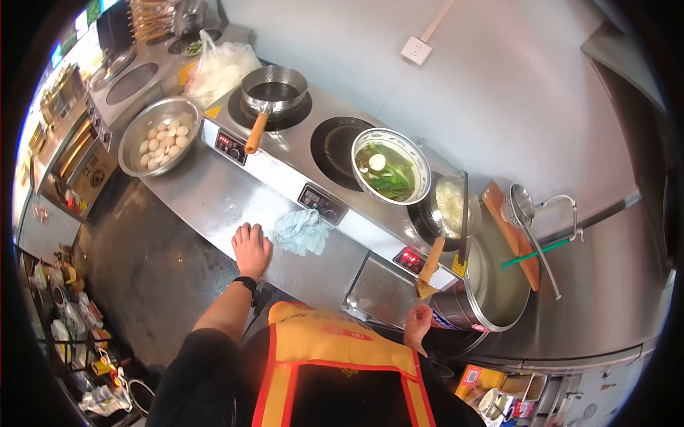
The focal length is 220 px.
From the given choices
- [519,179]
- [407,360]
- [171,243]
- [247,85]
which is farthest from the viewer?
[171,243]

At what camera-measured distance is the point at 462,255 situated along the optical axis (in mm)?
547

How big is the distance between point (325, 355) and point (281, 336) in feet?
0.22

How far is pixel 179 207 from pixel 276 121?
16.77 inches

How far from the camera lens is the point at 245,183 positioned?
65.5cm

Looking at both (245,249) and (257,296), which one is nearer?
(257,296)

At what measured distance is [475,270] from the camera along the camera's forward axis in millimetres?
1153

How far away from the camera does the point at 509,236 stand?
0.89m

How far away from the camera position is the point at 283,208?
2.137 ft

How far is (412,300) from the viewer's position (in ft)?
2.29

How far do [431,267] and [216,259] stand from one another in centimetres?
125.4

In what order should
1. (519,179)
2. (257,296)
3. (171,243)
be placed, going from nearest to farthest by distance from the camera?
1. (257,296)
2. (519,179)
3. (171,243)

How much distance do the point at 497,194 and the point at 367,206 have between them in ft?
2.45

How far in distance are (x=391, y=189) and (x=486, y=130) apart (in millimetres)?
714

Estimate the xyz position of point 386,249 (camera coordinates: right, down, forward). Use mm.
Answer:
(125, 113, 690)

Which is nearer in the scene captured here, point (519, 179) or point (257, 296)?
point (257, 296)

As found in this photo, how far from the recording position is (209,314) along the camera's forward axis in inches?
12.17

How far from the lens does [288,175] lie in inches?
23.21

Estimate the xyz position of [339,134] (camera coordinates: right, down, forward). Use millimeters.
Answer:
(-25, -252, 662)

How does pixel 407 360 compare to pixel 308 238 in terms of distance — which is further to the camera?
pixel 308 238

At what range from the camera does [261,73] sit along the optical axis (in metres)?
0.53

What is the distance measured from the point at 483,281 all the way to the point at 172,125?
1833mm

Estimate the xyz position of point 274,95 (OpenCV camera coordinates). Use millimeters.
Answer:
(-239, -394, 617)
